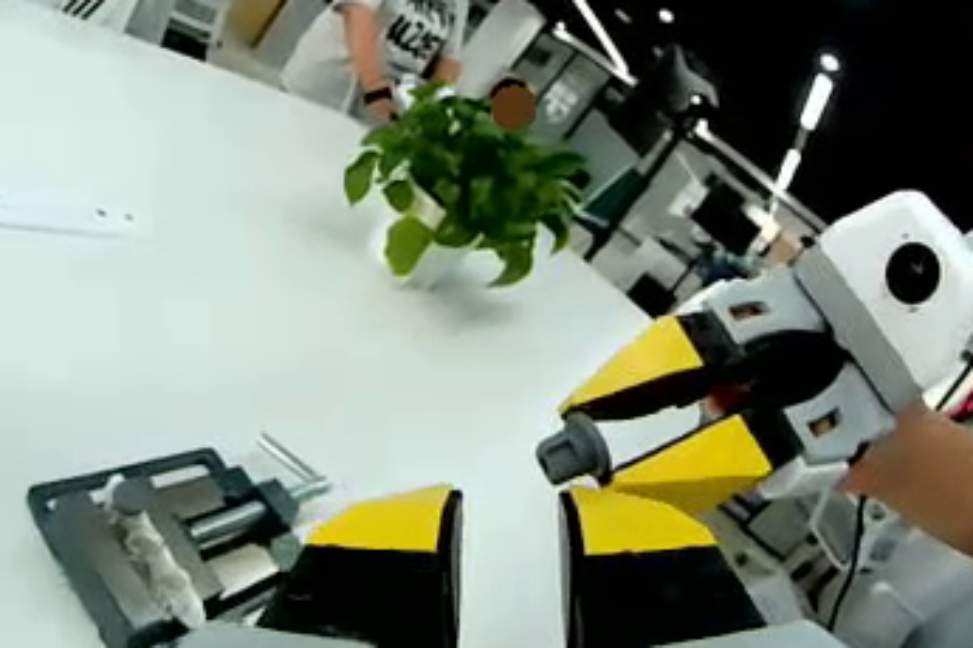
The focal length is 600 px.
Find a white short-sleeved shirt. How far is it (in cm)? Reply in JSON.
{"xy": [418, 15], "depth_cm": 166.3}
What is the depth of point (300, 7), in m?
4.282
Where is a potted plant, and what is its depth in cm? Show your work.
Position in the image: (469, 184)
Endpoints: (425, 264), (498, 127)
Size in the image = √((498 - 425)² + (264 - 127)²) = 155 px
Real size ≈ 21.7 cm
Depth = focal length · real size / size in the image = 600 · 21.7 / 155 = 84.0 cm
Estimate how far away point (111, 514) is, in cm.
23.0
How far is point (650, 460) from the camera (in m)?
0.141
